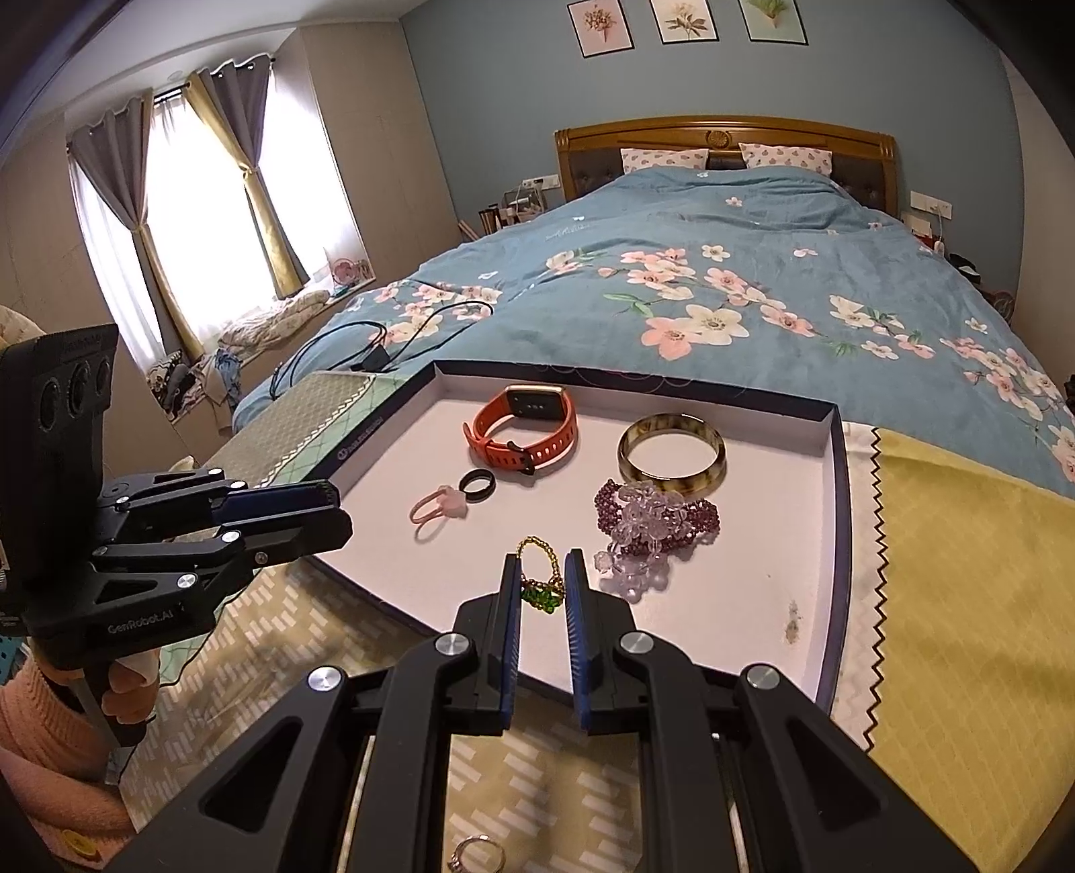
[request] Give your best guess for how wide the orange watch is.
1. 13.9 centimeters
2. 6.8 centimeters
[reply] 2.
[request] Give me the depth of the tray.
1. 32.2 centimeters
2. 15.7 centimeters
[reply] 2.
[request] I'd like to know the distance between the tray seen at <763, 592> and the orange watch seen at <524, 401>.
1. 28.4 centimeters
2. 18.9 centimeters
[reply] 2.
